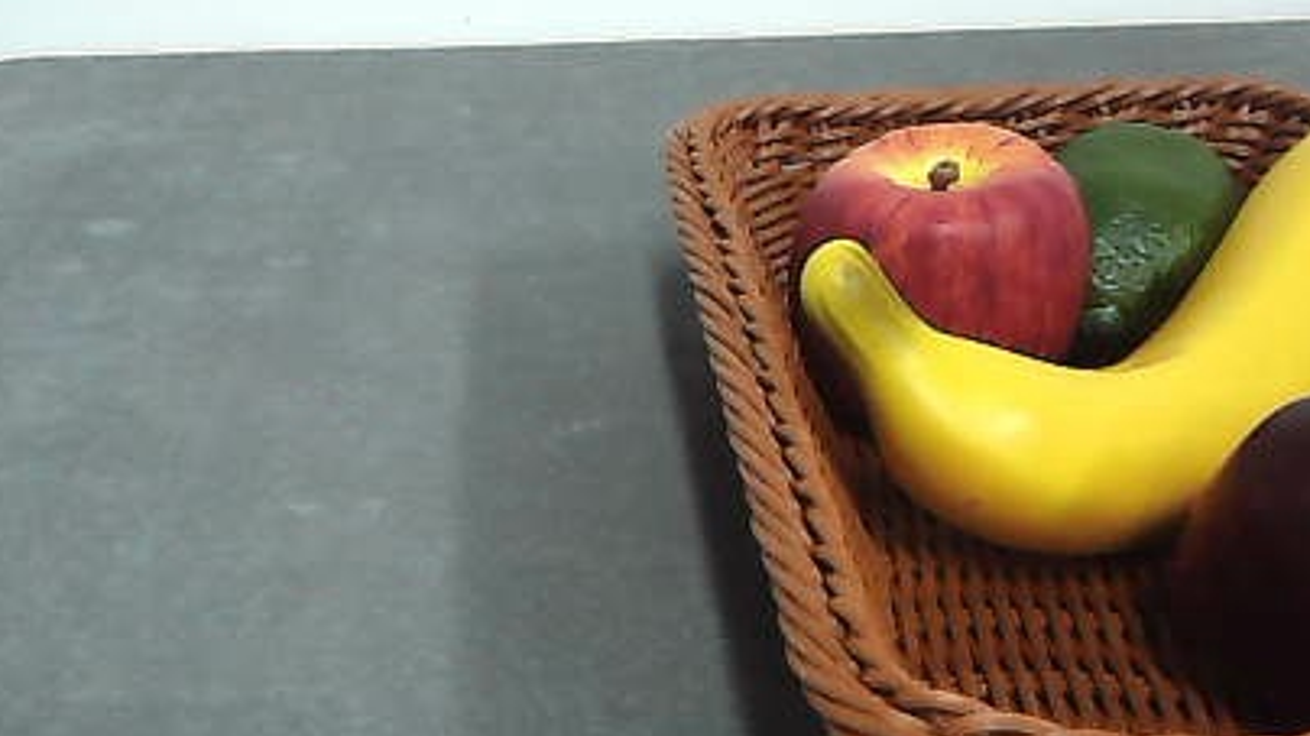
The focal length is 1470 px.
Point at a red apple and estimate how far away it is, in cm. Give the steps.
Location: (974, 222)
Opposite edges: (819, 178), (1090, 267)
Size in the image = √((1090 - 819)² + (267 - 178)²) = 285 px
Real size ≈ 6.5 cm
Depth = focal length × real size / size in the image = 1470 × 6.5 / 285 = 33.5 cm
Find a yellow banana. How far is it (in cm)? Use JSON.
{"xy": [1045, 458], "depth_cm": 29.7}
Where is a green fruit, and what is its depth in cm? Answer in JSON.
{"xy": [1162, 192], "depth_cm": 36.9}
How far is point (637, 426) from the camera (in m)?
0.404
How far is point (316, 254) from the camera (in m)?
0.508
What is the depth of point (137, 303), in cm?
48.0
